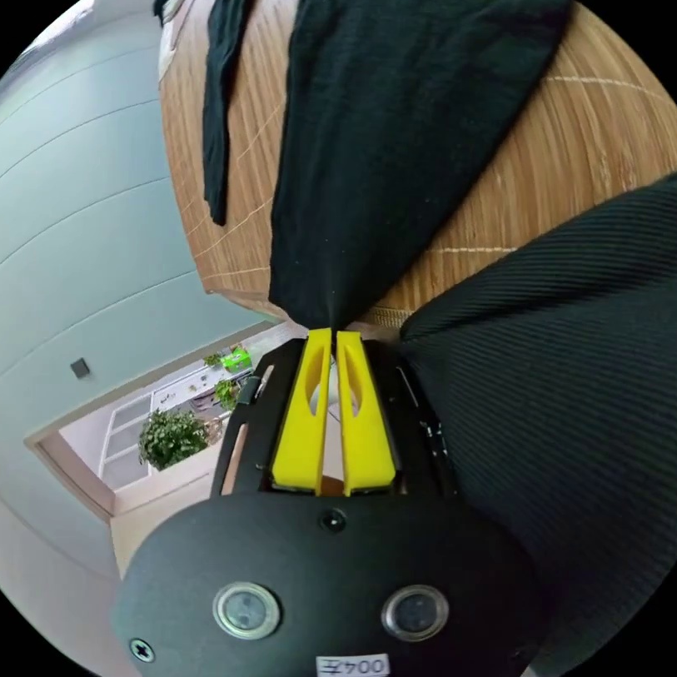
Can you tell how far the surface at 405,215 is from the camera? 0.133 metres
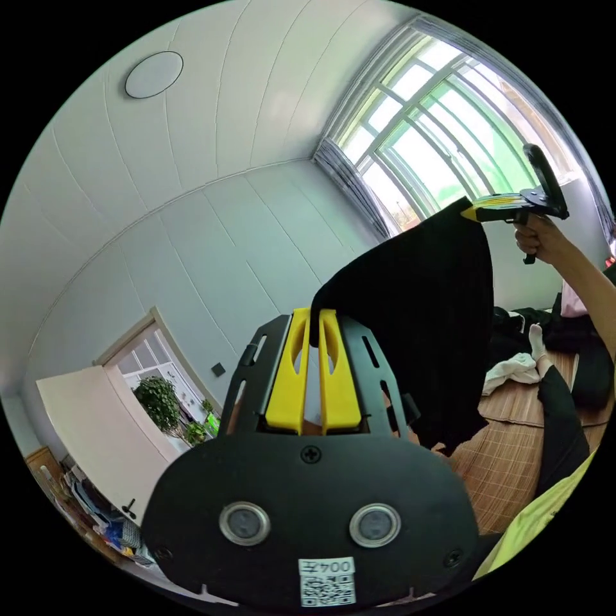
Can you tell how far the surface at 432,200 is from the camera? 1.920 metres
